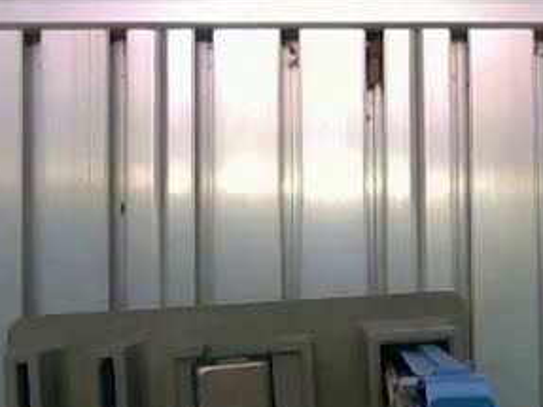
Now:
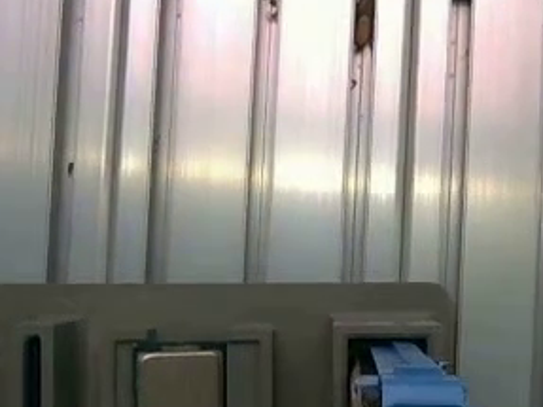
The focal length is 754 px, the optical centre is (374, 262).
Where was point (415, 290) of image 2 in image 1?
[434, 299]
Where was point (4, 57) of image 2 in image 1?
[60, 113]
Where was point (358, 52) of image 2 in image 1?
[370, 89]
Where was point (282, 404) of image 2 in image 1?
[324, 403]
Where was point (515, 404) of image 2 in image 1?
[526, 392]
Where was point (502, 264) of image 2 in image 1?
[508, 269]
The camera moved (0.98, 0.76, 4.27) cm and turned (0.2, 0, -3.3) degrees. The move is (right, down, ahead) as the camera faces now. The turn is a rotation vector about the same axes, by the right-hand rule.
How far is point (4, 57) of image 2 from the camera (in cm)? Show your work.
Match in image 1: (60, 113)
Lens distortion: small
With the camera's turn undone = (60, 113) rotated by (-0.2, 0, 3.3) degrees = (69, 98)
Disparity in x = 69 - 4 = 65 px
Pixels from centre = 69 - 374 = -305 px
Depth = (focal length × move right - pixels from centre × move ahead) / disparity = (754 × 0.98 - (-305) × 4.27) / 65 = (738.92 - (-1302.35)) / 65 = 2041.27 / 65 = 31.4 cm
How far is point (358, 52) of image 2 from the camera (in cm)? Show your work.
Match in image 1: (370, 89)
Lens distortion: small
With the camera's turn undone = (370, 89) rotated by (-0.2, 0, 3.3) degrees = (380, 92)
Disparity in y = 92 - 52 = 40 px
Pixels from centre = 92 - 262 = -170 px
Depth = (focal length × move down - pixels from centre × move ahead) / disparity = (754 × 0.76 - (-170) × 4.27) / 40 = (573.04 - (-725.9)) / 40 = 1298.94 / 40 = 32.5 cm
